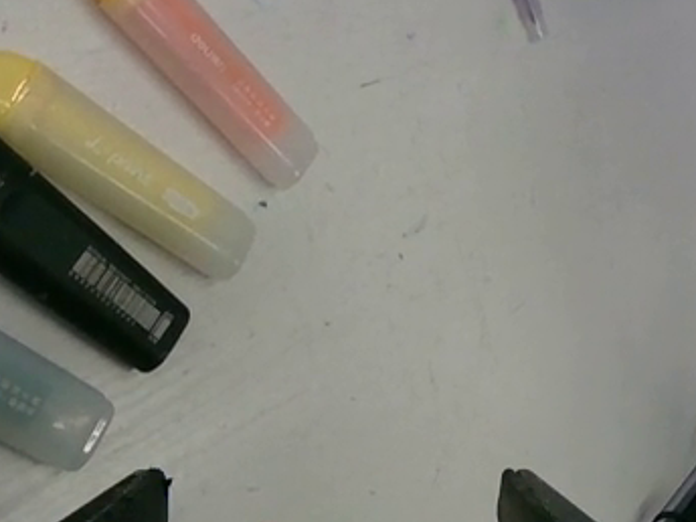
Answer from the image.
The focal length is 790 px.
With the spot at pixel (278, 314) as zero, what's the depth of the spot at pixel (500, 389)?
1. 7.4cm 2. 15.1cm
1
How far away does the spot at pixel (494, 223) sit from the point where this was shot?
1. 35.2cm 2. 17.9cm
1
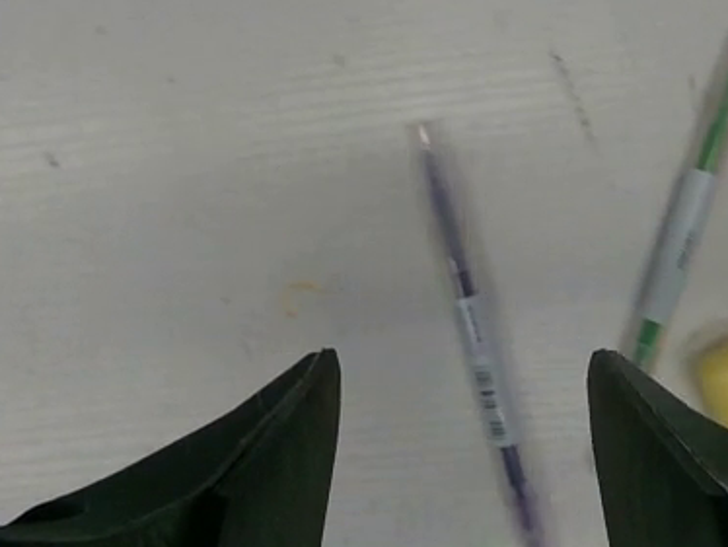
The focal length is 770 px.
How far away does the spot at pixel (72, 80) sit from the point where this was shot?
1. 23.4cm 2. 5.3cm 3. 11.1cm 4. 49.4cm
1
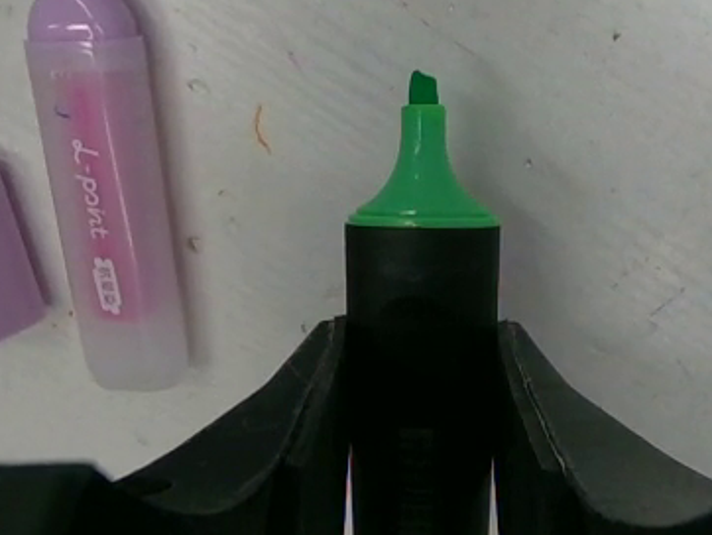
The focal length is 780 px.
How far away does the spot at pixel (284, 384) sit from the point where this was shot?
1. 19.6cm 2. 11.0cm 3. 6.2cm 4. 3.5cm
2
